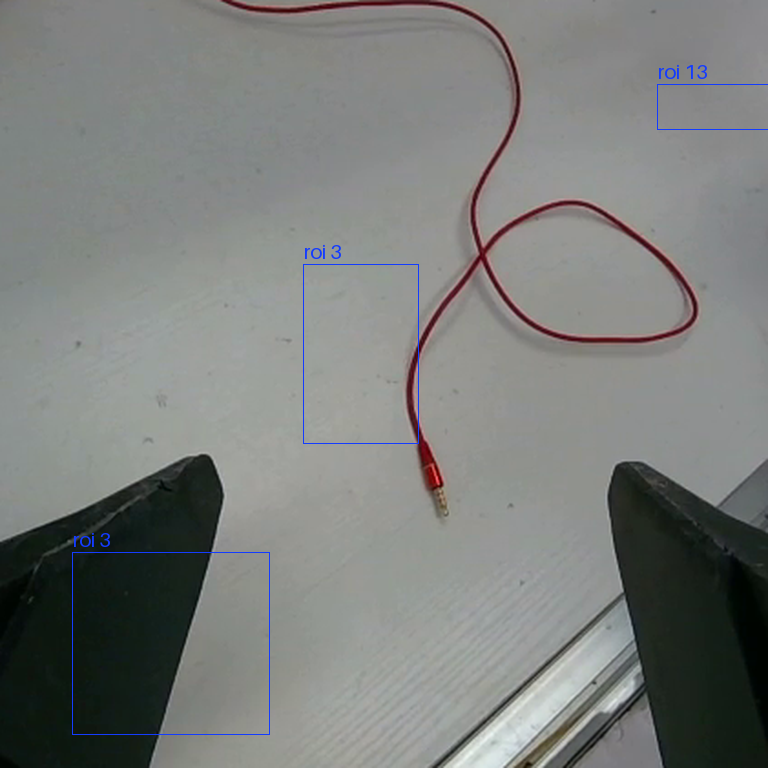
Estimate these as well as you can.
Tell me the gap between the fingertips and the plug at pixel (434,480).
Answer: My estimate: 8.0 inches.
